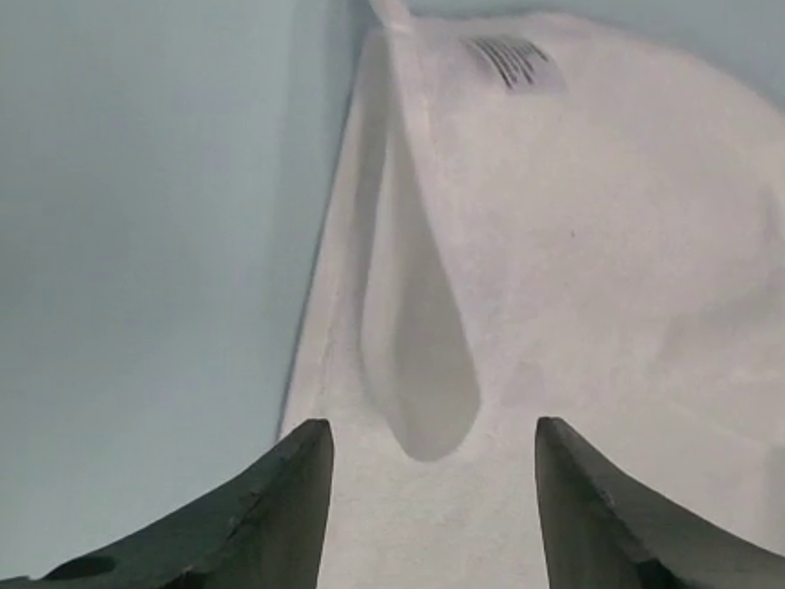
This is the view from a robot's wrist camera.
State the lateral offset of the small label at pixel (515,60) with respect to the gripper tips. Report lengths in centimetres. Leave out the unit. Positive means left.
-2.8
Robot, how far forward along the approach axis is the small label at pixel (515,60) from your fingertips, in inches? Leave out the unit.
5.9
